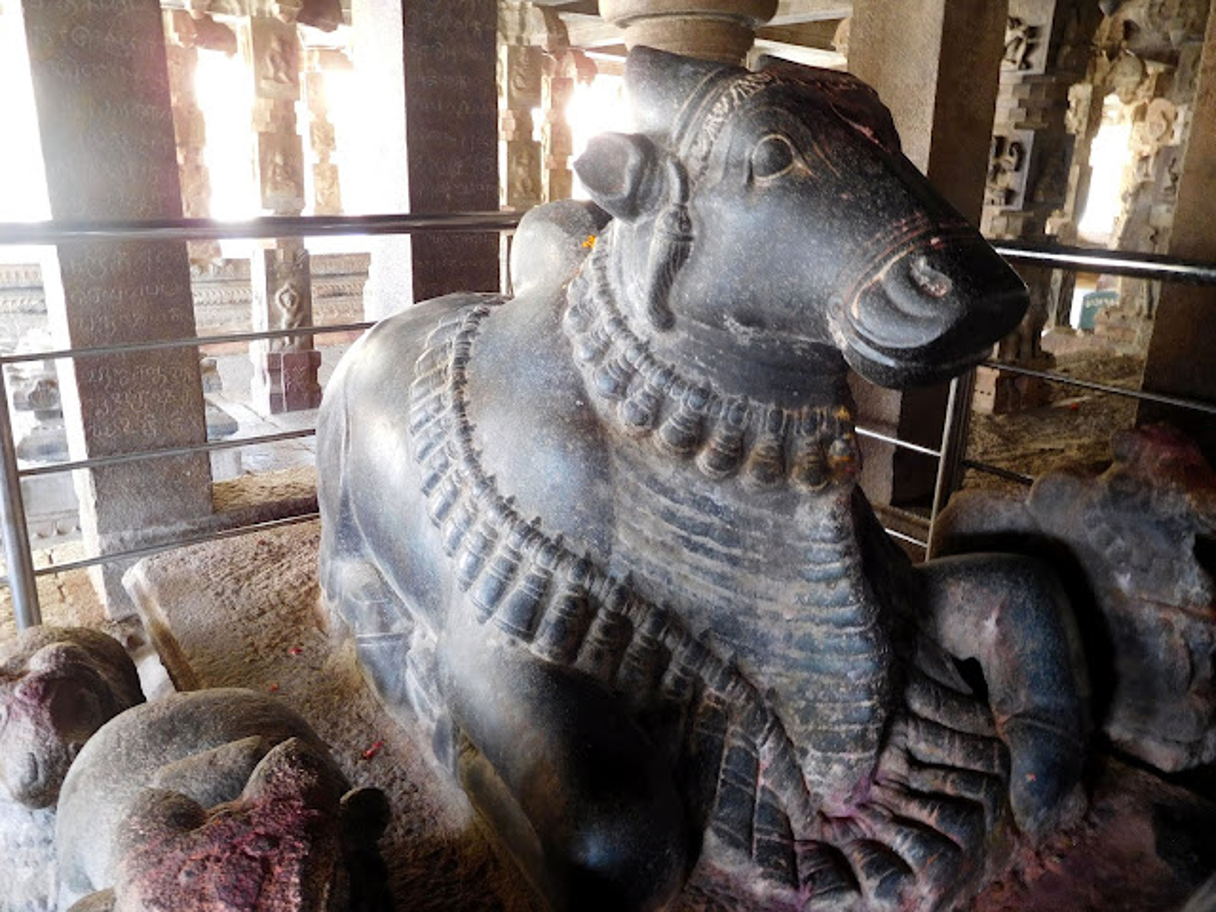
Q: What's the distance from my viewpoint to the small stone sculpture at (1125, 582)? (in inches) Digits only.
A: 70
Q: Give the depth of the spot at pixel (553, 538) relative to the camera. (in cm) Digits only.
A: 155
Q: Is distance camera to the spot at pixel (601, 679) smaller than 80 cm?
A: nope
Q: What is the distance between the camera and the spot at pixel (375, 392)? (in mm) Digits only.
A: 1808
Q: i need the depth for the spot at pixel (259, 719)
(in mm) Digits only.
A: 1513
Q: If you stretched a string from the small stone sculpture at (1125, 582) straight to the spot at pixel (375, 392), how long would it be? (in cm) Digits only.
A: 99
